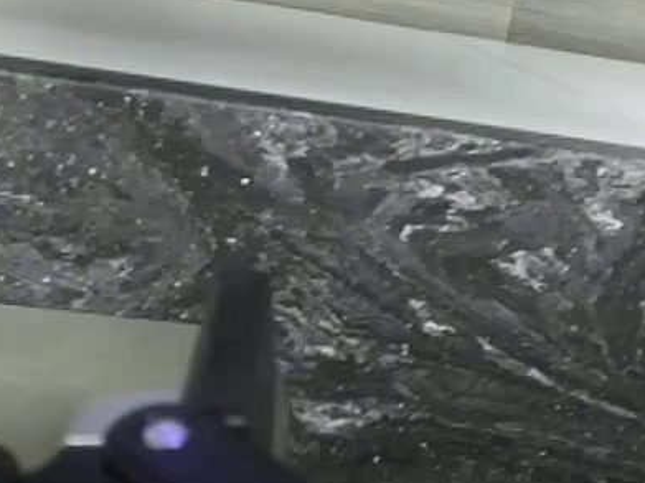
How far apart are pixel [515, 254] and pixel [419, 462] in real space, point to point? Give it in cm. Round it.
9

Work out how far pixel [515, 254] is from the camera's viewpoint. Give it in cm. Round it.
48

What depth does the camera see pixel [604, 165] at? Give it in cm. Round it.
47

